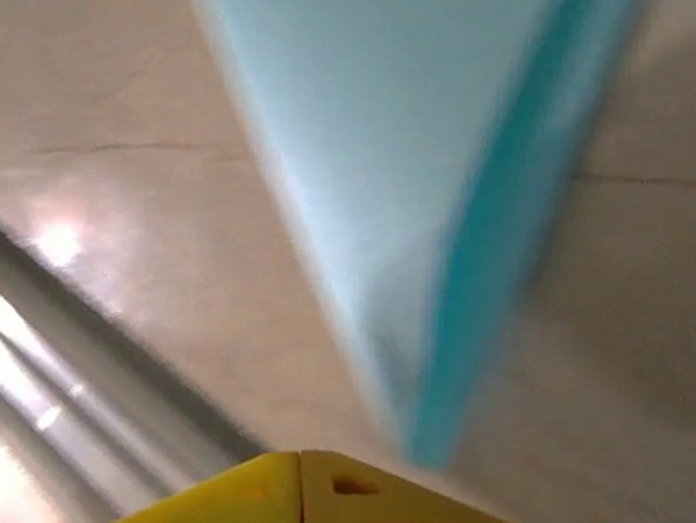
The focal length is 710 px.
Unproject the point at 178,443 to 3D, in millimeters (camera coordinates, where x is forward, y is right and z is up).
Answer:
(145, -35, -38)

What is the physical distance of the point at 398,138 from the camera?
82 mm

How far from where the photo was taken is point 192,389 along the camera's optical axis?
0.134m

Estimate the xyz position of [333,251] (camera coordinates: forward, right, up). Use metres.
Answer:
(0.095, -0.002, 0.001)

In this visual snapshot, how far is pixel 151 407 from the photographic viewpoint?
0.147 meters

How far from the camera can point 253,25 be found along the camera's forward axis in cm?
8.8

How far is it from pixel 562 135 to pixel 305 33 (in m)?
0.033

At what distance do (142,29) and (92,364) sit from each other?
0.086 metres

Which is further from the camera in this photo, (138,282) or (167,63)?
(138,282)

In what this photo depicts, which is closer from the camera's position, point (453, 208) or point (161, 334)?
point (453, 208)

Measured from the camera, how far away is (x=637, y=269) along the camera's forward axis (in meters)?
0.071

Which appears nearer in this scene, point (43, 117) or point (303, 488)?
point (303, 488)

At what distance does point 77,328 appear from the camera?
0.155 metres

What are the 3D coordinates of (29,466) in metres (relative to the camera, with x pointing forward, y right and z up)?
(0.212, -0.098, -0.063)

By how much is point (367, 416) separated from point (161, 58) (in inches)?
2.39

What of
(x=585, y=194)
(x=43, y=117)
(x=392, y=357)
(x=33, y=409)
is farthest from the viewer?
(x=33, y=409)

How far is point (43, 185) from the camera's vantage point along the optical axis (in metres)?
0.139

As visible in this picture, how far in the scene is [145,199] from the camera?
118 millimetres

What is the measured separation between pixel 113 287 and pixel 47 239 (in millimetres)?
23

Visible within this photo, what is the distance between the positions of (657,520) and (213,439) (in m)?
0.082

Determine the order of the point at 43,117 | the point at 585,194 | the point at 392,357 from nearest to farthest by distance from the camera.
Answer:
the point at 585,194
the point at 392,357
the point at 43,117

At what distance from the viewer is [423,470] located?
0.334 ft

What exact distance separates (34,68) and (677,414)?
0.378ft
